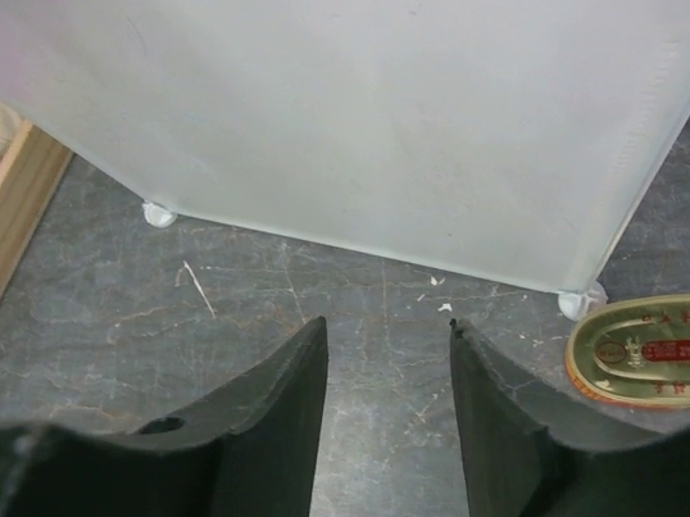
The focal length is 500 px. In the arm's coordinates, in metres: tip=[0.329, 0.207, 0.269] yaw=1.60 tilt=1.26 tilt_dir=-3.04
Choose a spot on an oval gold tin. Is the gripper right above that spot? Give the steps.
Oval gold tin: at (659, 350)
Going straight down, the gripper lands at: (461, 417)
Error right in the image ≈ 0.137 m
Error up in the image ≈ 0.036 m
Image right, in the arm's axes = (cos(yaw), sin(yaw)) = (cos(1.60), sin(1.60)) = (-0.029, 1.000)
Image up, in the arm's axes = (-sin(yaw), cos(yaw)) = (-1.000, -0.029)
Move = error right * image right + error up * image up = 0.137 * (-0.029, 1.000) + 0.036 * (-1.000, -0.029) = (-0.040, 0.136) m
Goal = tip + move = (0.329, 0.207) + (-0.040, 0.136) = (0.289, 0.343) m
Distance to move = sqrt((-0.040)^2 + 0.136^2) = 0.142 m
Lined up (within 0.02 m)? 0.142 >= 0.02, so no
